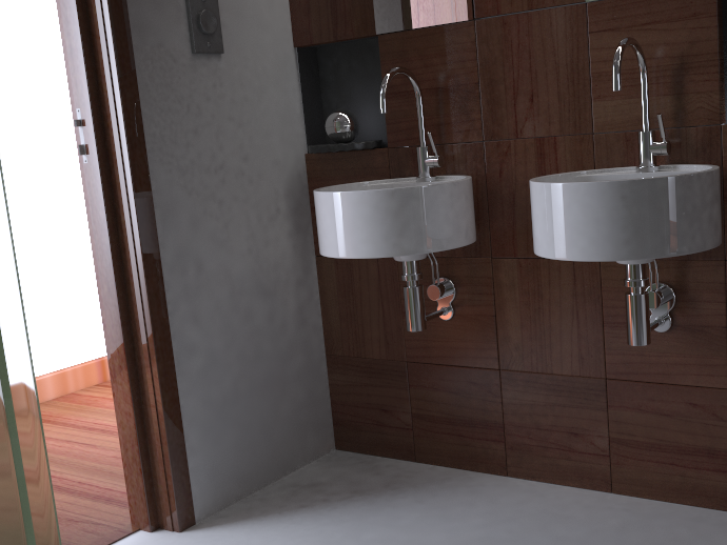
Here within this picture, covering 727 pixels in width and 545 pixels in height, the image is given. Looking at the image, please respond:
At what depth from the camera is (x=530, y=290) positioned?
8.17 ft

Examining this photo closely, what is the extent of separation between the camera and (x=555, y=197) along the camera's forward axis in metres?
1.96

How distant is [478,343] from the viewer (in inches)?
103

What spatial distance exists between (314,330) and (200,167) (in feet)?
2.19

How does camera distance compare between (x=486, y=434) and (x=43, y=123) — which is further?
(x=43, y=123)

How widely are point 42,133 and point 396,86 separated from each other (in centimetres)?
196

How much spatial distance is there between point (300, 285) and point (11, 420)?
5.34ft

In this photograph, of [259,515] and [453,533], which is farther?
[259,515]

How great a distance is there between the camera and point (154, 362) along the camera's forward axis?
96.0 inches

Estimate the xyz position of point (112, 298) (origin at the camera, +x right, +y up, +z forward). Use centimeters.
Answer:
(-64, -7, 244)

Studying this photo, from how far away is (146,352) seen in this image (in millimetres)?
2445

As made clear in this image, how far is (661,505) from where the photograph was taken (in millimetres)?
2347

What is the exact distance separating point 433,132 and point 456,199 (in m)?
0.35

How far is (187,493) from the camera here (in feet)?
8.27

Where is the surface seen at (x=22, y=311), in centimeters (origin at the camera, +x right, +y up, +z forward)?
(-46, -5, 129)

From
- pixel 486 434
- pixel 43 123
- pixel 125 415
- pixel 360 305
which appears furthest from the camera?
pixel 43 123

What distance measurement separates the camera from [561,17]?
7.56ft

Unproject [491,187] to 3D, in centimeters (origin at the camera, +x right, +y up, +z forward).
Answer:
(35, 23, 251)

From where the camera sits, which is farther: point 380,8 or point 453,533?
point 380,8

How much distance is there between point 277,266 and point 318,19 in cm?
74

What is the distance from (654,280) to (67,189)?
8.86 feet

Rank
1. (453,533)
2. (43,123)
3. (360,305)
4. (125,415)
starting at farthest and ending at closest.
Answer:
(43,123), (360,305), (125,415), (453,533)

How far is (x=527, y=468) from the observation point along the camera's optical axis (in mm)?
2597
